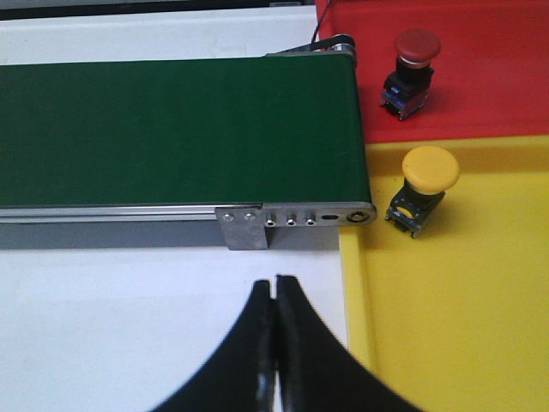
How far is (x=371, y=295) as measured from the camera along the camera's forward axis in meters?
0.327

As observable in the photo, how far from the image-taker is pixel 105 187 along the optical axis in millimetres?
309

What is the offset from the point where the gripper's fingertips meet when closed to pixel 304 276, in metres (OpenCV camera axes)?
(0.024, 0.033, 0.225)

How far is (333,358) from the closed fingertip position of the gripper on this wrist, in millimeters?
43

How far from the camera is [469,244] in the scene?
34.4cm

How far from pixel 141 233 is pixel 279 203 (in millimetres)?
143

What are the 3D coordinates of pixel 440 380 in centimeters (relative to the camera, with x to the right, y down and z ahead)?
(11.6, 12.7, 29.3)

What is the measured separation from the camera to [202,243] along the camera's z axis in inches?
14.20

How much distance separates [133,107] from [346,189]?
187 mm

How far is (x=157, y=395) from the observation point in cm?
30.1

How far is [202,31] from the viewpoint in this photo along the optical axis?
19.92 inches

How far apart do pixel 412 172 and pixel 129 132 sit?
0.708 feet

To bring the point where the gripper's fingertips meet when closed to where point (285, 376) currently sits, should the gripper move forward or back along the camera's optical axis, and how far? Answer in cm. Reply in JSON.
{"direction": "back", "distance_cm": 2.9}

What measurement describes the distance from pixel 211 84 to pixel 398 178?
7.26 inches

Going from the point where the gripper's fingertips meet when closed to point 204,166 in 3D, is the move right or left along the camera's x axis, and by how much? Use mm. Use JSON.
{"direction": "left", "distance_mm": 53}

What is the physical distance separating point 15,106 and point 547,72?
1.668 ft

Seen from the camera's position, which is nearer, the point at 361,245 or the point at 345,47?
the point at 361,245

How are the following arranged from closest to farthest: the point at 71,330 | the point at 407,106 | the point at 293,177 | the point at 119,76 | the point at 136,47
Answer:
the point at 293,177 < the point at 71,330 < the point at 119,76 < the point at 407,106 < the point at 136,47

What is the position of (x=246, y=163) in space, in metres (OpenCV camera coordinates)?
(-0.019, -0.024, 0.314)

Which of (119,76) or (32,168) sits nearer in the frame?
(32,168)

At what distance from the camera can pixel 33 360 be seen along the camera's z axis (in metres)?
0.319

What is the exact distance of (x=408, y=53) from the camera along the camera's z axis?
35.8 centimetres

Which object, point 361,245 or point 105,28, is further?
point 105,28

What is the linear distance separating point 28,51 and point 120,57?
11.5cm

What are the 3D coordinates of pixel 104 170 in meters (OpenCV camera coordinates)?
(-0.125, -0.019, 0.317)

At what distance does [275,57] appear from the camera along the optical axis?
370mm

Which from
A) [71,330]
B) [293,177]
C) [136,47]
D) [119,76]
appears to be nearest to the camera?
[293,177]
